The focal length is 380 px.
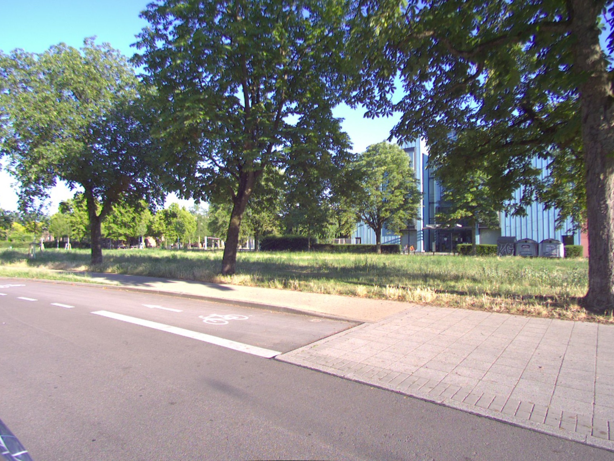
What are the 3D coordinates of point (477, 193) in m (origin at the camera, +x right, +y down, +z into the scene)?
(13.12, -2.75, 30.04)

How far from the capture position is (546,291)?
869 centimetres

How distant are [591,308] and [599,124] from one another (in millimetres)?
3032

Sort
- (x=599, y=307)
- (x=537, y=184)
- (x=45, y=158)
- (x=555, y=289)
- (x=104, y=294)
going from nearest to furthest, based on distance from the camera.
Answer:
(x=599, y=307) < (x=555, y=289) < (x=104, y=294) < (x=537, y=184) < (x=45, y=158)

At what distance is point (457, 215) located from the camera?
98.8ft

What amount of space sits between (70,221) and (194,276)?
76.2 meters

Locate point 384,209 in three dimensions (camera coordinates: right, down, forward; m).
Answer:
(6.65, -1.78, 33.21)

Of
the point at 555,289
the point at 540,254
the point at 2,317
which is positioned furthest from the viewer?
the point at 540,254

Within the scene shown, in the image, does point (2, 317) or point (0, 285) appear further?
point (0, 285)

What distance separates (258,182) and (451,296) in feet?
29.0

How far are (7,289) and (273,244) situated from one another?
41.4 m

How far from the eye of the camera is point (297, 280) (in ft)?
37.4

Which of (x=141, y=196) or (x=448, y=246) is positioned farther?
(x=448, y=246)

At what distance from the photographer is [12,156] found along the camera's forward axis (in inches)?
624

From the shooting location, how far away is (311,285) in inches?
412

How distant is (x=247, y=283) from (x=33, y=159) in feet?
41.1

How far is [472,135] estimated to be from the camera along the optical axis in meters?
10.1

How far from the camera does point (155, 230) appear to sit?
76874mm

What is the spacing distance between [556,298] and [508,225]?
130 feet

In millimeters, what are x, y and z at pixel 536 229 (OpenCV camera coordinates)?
(24223, -111, 41403)

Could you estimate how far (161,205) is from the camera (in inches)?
850

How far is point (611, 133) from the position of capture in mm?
6615
